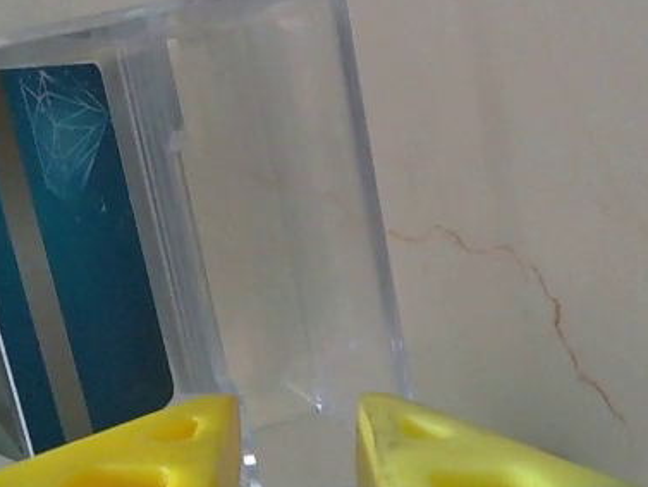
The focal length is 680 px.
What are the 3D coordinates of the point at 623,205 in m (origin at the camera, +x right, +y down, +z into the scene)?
(0.088, -0.011, 0.203)

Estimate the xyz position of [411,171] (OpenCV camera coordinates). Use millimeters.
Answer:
(24, -20, 189)

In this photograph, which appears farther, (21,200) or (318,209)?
(318,209)

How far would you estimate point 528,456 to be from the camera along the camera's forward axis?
2.95 inches

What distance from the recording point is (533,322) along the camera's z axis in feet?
0.676

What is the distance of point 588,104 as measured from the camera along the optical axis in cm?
19.4

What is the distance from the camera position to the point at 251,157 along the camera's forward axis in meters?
0.180

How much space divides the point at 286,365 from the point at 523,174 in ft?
0.285

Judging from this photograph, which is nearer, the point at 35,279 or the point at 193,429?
the point at 193,429

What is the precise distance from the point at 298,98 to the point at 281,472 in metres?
0.108

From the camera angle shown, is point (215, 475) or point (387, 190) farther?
point (387, 190)

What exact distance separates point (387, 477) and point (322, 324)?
0.123m

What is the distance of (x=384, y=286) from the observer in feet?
0.640

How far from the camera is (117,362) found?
0.149 m

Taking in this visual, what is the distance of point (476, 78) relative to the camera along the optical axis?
0.187 meters

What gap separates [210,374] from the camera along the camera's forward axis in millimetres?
190

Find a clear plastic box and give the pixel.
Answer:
(262, 205)

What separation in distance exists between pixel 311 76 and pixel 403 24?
29 mm
